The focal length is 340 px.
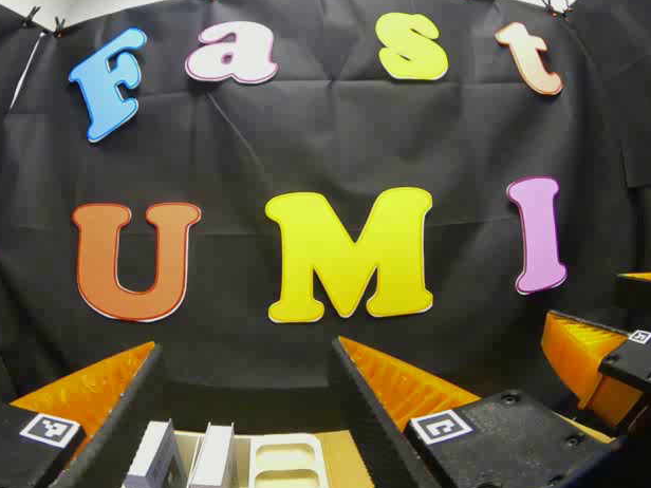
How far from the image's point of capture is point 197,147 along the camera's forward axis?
64.8cm

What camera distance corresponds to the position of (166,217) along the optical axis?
0.627 m

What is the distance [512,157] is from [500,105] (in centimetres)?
15.7

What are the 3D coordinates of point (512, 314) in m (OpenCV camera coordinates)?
(0.452, 0.200, 0.706)

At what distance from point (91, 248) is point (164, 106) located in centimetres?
40.6

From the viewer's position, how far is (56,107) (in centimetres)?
58.7

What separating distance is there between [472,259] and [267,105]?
59.3cm

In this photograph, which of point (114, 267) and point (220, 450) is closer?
point (220, 450)

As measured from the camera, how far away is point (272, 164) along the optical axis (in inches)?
26.17

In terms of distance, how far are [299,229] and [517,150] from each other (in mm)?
574

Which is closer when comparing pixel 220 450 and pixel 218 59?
pixel 220 450

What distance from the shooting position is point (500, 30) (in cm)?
74.3

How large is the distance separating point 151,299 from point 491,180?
0.805 meters

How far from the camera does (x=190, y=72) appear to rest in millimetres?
652

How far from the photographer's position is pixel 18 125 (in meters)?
0.538

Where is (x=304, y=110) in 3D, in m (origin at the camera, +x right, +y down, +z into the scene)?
(-0.036, -0.329, 0.686)

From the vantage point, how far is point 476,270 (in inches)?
27.66

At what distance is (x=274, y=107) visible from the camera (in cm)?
67.4

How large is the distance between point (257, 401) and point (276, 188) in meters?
0.529

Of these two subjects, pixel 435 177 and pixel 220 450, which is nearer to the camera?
pixel 220 450

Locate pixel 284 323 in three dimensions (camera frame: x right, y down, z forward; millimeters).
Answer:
(-76, 185, 666)
